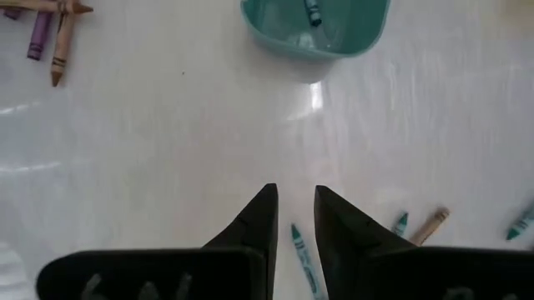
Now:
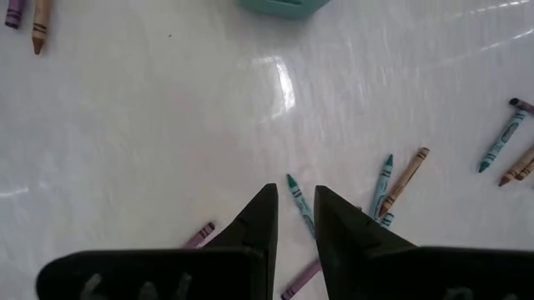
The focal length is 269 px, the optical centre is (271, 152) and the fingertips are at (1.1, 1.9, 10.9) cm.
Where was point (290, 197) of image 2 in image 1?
[294, 249]
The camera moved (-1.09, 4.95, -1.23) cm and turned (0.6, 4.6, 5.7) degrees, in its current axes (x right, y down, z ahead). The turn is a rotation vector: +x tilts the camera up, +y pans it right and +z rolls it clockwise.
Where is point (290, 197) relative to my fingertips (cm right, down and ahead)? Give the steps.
Match in image 1: (294, 249)
Lens distortion: small
Corrected for the turn = (294, 249) rotated by (-0.6, -4.6, -5.7) degrees = (282, 250)
Shift in y = 250 - 197 = 53 px
Pixels from centre = 250 - 152 = 98 px
Depth = (focal length × move down - pixels from centre × move ahead) / shift = (269 × 4.95 - 98 × (-1.23)) / 53 = (1331.55 - (-120.54)) / 53 = 1452.09 / 53 = 27.4 cm
Right of the camera = (x - centre x) × depth / focal length = (290 - 271) × 27.4 / 269 = 1.9 cm
Down from the camera = (y - centre y) × depth / focal length = (197 - 152) × 27.4 / 269 = 4.6 cm
Offset = (right, down, depth) - fingertips = (1.9, 4.6, 27.4) - (1.1, 1.9, 10.9) = (0.8, 2.7, 16.5) cm
Between the fingers? no
